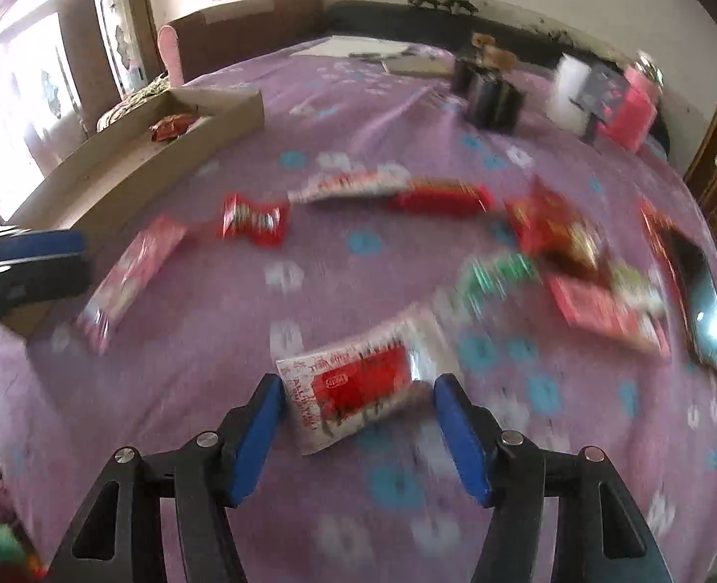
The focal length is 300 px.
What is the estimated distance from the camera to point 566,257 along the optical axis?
152mm

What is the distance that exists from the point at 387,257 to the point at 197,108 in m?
0.32

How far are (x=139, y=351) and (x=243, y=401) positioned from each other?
7.0 centimetres

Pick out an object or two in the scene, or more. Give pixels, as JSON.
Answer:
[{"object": "phone", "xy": [699, 297]}]

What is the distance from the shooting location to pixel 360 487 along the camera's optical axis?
101 millimetres

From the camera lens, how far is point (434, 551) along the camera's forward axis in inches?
3.27

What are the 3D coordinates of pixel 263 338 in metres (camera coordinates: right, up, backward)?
(-0.045, -0.022, -0.137)

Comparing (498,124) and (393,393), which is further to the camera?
(498,124)

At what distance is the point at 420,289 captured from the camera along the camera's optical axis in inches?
6.09

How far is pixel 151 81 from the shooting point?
204.7 centimetres

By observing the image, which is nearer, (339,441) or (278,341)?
(339,441)

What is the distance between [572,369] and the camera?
12.7cm

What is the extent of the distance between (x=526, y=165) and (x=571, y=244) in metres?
0.12

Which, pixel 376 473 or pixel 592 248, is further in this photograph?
pixel 592 248

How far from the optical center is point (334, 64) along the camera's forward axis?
0.41 metres

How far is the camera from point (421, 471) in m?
0.10

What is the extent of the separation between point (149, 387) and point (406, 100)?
0.35 meters

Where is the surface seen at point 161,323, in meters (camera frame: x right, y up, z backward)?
(-0.107, -0.016, -0.139)
